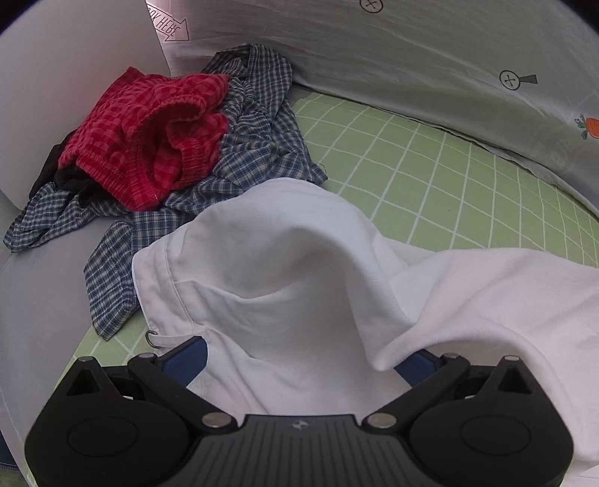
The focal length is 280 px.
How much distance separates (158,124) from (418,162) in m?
0.27

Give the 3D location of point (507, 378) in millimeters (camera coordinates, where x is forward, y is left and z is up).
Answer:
(74, -74, -37)

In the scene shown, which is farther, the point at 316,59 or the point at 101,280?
the point at 316,59

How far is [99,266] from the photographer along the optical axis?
8.85 inches

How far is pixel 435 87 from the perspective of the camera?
0.884 feet

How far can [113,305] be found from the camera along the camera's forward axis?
20.2 centimetres

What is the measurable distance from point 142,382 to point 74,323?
222 millimetres

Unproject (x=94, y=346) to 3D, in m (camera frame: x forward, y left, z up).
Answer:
(0.198, 0.185, -0.066)

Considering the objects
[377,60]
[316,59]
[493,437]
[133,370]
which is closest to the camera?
[493,437]

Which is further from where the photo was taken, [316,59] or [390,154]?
[316,59]

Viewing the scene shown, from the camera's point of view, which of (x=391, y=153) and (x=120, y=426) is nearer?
(x=120, y=426)

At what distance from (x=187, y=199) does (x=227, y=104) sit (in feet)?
0.43

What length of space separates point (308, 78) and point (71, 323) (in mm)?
457

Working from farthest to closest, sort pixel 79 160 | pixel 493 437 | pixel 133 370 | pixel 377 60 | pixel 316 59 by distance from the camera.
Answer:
pixel 316 59
pixel 377 60
pixel 79 160
pixel 133 370
pixel 493 437

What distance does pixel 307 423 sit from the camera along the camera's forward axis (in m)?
0.06

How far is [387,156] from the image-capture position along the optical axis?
0.921ft

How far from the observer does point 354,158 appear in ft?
0.92

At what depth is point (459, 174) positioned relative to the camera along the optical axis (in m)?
0.27

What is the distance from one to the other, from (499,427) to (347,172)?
0.27 meters

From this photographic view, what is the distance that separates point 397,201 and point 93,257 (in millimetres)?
306

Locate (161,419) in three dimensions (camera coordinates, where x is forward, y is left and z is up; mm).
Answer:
(56, 34, -36)

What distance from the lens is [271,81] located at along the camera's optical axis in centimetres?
34.5

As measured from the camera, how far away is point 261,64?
0.35m
